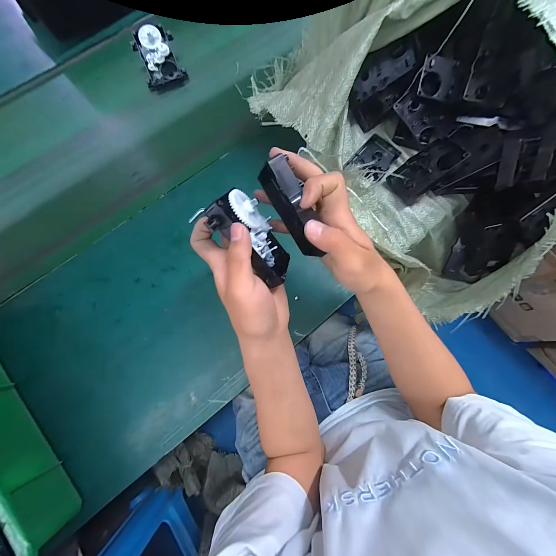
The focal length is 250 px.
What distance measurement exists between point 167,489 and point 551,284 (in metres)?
1.343

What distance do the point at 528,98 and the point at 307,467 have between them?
0.602 metres

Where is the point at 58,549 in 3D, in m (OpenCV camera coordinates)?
(-0.551, 0.680, 0.619)

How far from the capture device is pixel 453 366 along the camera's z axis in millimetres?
330

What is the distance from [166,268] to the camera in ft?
1.337

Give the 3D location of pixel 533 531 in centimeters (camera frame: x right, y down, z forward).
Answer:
(17.1, 16.9, 16.5)

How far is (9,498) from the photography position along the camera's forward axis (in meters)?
0.261

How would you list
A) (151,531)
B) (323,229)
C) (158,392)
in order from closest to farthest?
(323,229)
(158,392)
(151,531)

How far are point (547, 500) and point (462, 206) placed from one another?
0.403m

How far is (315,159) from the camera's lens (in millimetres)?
366

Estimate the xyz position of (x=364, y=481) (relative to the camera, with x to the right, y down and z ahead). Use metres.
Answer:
(0.091, 0.212, 0.258)

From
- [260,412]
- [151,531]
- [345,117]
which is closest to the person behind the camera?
[260,412]

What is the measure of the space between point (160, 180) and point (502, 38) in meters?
0.578

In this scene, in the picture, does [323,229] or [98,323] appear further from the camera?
[98,323]

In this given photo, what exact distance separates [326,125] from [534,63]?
0.282 metres

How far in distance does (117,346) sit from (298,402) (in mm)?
277

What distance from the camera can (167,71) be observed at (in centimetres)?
51.2

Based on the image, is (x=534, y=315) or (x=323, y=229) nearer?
(x=323, y=229)

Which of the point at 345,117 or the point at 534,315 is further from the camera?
the point at 534,315

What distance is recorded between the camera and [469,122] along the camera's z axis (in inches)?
16.11

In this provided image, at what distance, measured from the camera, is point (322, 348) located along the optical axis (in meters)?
0.485

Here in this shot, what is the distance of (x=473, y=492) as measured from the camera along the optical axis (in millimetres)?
197

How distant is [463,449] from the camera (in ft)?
0.771
